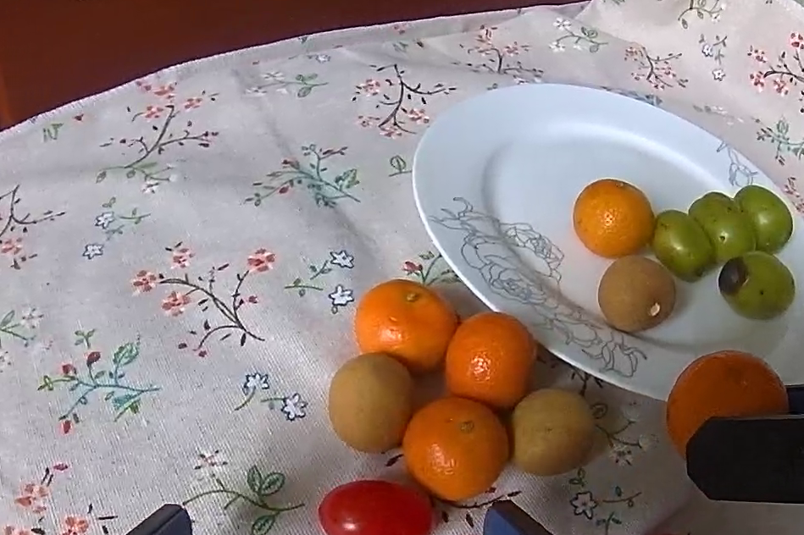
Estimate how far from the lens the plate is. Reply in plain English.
The camera is 27.2 cm from the plate.
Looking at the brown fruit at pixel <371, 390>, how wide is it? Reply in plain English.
About 2.5 cm.
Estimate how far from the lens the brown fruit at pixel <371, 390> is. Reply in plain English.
18.1 cm from the camera.
